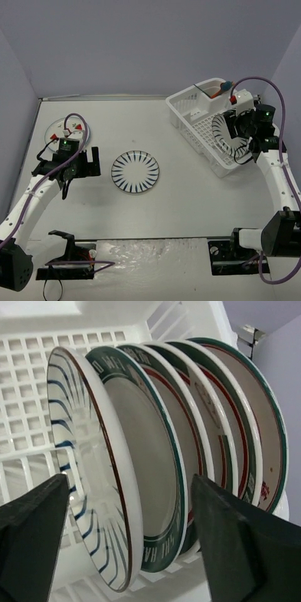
What's the along-axis gap between the gripper tips and the blue-striped plate located at (87, 485)? (in cm) approx. 8.4 centimetres
How far left/right must the TCP travel to sit in line with the blue-striped plate located at (87, 485)? (in cm) left by 4.2 centimetres
